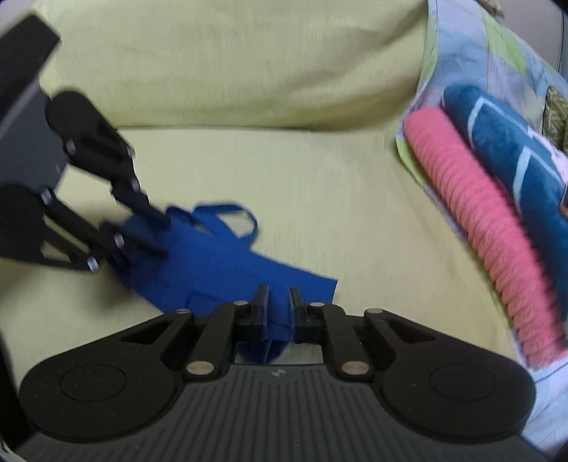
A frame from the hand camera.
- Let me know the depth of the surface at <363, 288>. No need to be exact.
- approximately 9 inches
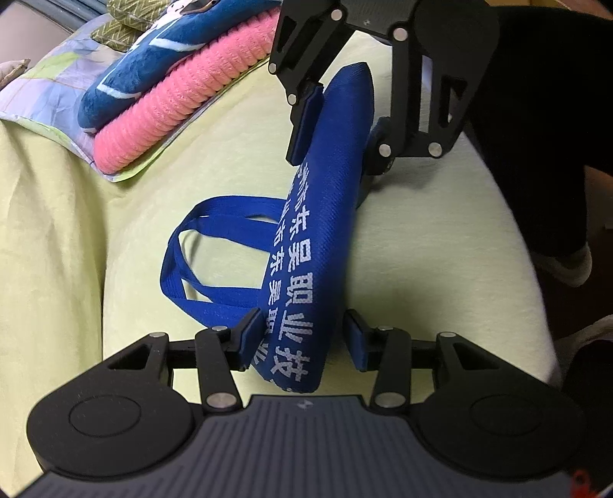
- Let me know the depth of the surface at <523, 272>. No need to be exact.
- approximately 5 inches
